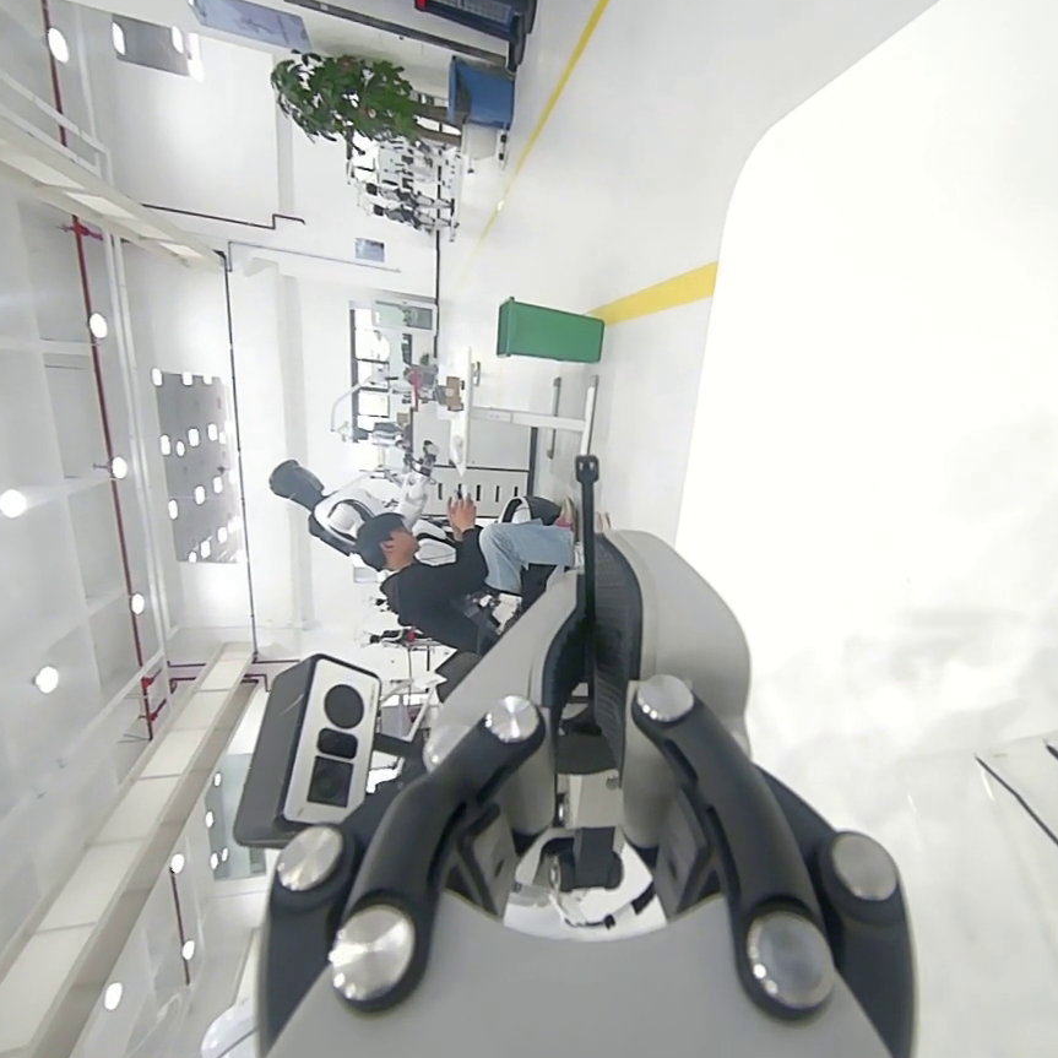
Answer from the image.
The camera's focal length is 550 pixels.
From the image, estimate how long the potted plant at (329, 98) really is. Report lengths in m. 1.00 meters
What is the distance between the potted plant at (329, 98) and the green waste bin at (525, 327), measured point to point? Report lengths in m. 3.36 meters
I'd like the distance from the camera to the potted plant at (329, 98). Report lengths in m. 4.07 meters
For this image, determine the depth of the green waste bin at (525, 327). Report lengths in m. 2.42 meters
